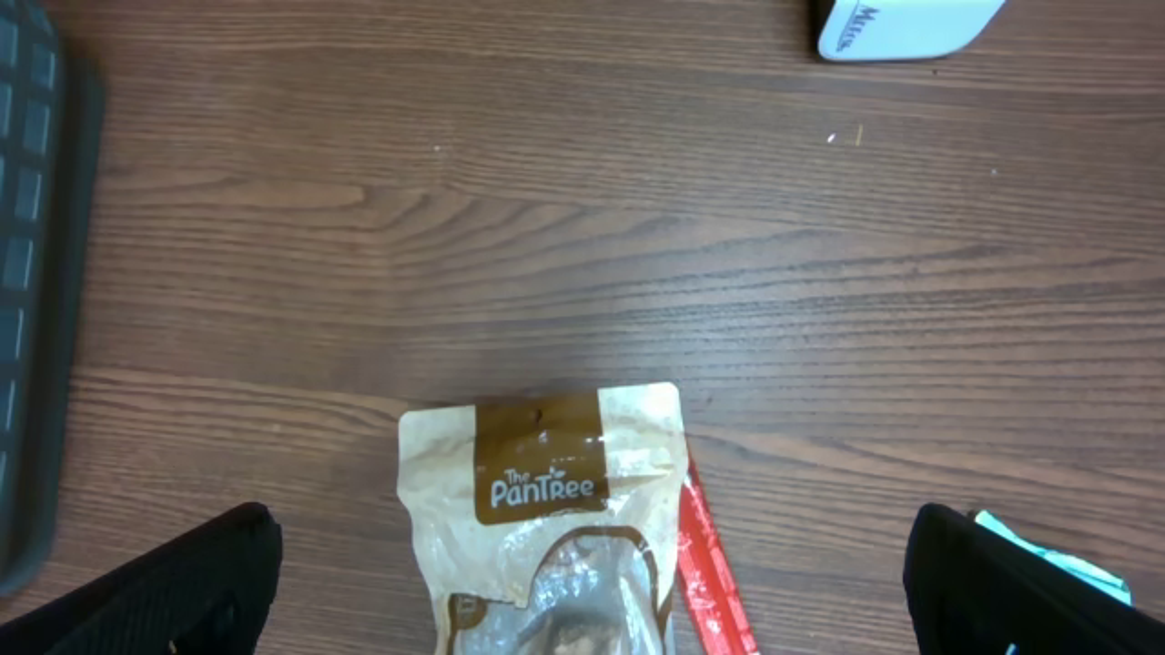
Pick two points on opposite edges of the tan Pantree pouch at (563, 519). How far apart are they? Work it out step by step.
Actual span: about 14.2 cm
Endpoints: (412, 519), (676, 519)
Span in pixels = 676 - 412 = 264 px
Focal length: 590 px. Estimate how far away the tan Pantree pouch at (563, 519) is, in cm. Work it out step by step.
Depth = focal length * actual span / span in pixels = 590 * 14.2 / 264 = 31.7 cm
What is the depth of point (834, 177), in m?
0.34
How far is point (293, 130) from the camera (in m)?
0.36
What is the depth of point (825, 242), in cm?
34.1
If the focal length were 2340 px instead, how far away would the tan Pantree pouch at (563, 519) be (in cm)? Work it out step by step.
Depth = focal length * actual span / span in pixels = 2340 * 14.2 / 264 = 125.9 cm
